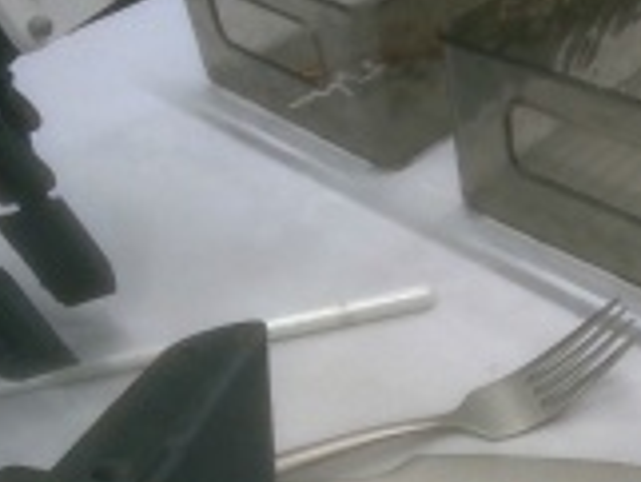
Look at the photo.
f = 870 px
<question>Estimate the distance from the camera to the point at x=412, y=113.
A: 113.0 centimetres B: 65.7 centimetres C: 38.2 centimetres</question>
<answer>C</answer>
<question>How far is the point at x=424, y=376 from where the picture was taken?
A: 13.7 centimetres B: 29.2 centimetres</question>
<answer>B</answer>
<question>In this image, which is closer: the point at x=352, y=468 or the point at x=149, y=117?
A: the point at x=352, y=468 B: the point at x=149, y=117</question>
<answer>A</answer>
<question>Is the point at x=25, y=25 at less than 10 centimetres from the camera?
A: Yes B: No</question>
<answer>B</answer>
<question>Camera-wise, the point at x=483, y=177 or the point at x=197, y=209, which is closer?
A: the point at x=483, y=177 B: the point at x=197, y=209</question>
<answer>A</answer>
<question>How far apart are the point at x=25, y=25 and the point at x=352, y=468 in real space, point to point?
A: 8.6 centimetres B: 27.5 centimetres C: 15.3 centimetres</question>
<answer>C</answer>
